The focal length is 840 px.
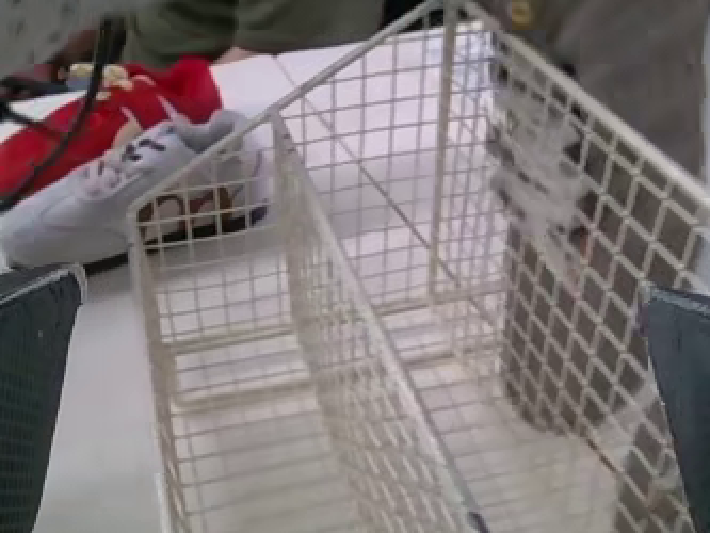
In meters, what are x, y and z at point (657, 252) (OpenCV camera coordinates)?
(0.081, -0.004, 0.227)

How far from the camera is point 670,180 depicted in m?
0.212

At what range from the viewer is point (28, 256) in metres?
0.451

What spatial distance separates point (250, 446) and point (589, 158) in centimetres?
18.4

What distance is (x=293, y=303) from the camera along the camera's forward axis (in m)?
0.400

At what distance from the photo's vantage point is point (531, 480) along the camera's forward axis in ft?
1.095

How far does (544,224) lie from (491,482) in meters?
0.107

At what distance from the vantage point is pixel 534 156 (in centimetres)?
29.6

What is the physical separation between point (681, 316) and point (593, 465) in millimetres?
254

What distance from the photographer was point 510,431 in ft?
1.163

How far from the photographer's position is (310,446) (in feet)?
1.144

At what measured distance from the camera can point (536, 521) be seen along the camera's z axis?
0.319m

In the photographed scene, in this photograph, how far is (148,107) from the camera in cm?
53.8

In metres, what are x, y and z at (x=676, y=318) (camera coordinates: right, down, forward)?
(0.037, 0.006, 0.099)

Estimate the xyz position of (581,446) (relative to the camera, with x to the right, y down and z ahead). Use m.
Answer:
(0.091, 0.073, 0.341)

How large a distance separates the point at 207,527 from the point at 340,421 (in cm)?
6.6

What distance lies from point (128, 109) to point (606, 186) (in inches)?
14.46
